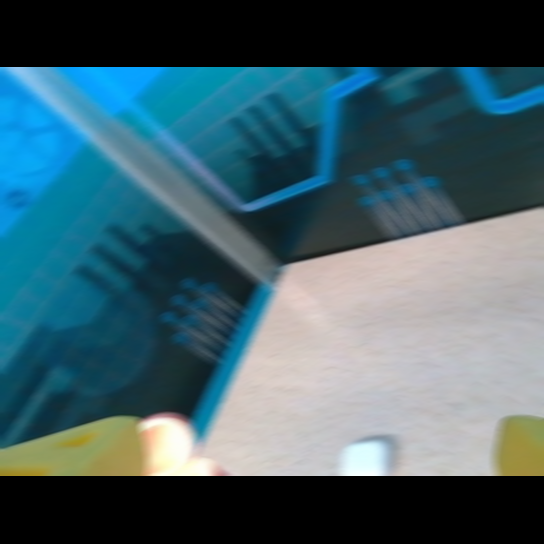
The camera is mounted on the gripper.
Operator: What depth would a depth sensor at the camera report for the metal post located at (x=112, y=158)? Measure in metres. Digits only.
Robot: 0.806
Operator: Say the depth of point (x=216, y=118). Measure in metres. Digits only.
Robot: 0.687
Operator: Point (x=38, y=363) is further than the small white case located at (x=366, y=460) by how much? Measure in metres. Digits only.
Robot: 0.214
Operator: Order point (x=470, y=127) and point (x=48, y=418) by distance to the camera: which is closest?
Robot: point (x=470, y=127)
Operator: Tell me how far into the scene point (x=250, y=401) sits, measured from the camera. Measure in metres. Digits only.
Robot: 0.733
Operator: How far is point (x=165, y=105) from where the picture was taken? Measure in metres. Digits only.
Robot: 0.713
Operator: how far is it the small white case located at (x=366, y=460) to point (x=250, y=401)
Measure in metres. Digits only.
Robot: 0.279
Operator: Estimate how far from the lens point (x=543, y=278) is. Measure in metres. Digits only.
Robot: 0.486
